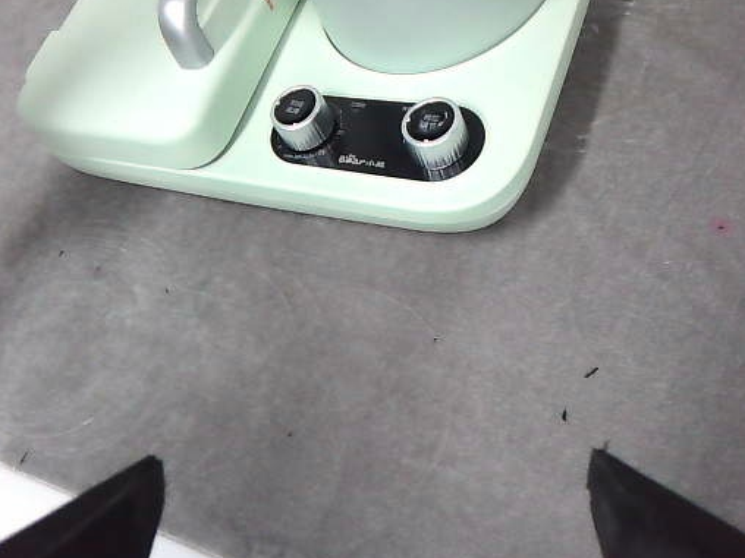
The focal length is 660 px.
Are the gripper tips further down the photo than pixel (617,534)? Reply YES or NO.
NO

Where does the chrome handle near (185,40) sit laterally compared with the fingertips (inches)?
left: 4.4 in

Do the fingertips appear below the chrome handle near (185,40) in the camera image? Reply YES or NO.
YES

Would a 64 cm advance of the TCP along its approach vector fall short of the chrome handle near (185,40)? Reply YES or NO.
NO

